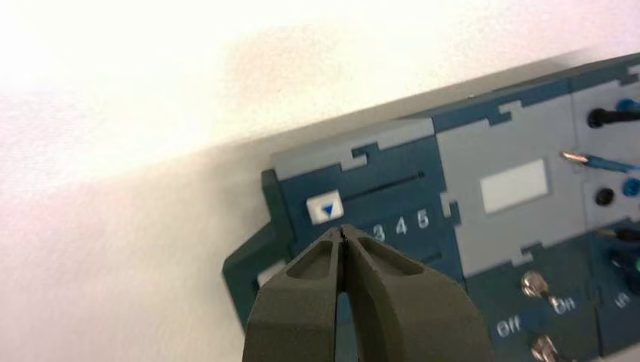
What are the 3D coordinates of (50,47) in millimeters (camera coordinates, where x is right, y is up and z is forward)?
(-192, 98, 231)

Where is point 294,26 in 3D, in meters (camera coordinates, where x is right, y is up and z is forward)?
(-0.019, 0.124, 0.257)

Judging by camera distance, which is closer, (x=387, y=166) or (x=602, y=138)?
(x=387, y=166)

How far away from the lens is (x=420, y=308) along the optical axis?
2.84 inches

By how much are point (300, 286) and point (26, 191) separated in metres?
0.27

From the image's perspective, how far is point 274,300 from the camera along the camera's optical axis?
7.6 cm

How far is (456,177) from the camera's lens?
20.5 centimetres

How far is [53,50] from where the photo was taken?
23.2 cm

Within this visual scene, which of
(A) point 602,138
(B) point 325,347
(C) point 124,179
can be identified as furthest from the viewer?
(C) point 124,179

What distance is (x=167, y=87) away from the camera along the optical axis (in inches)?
9.77

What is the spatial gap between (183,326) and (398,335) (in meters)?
0.26

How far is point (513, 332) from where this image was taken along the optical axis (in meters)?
0.23

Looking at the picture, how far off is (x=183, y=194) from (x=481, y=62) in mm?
280

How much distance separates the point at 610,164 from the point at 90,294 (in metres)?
0.39

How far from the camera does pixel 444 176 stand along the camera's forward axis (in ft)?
0.67

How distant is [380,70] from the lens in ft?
0.90

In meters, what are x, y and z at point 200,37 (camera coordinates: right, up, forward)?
(-0.090, 0.111, 0.247)

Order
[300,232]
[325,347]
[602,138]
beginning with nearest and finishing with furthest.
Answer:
[325,347]
[300,232]
[602,138]

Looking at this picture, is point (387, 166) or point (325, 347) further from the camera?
point (387, 166)

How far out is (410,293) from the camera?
3.06 inches

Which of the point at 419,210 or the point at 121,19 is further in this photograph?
the point at 121,19

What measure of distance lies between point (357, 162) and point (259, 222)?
0.392 feet

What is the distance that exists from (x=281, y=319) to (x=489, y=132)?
188mm
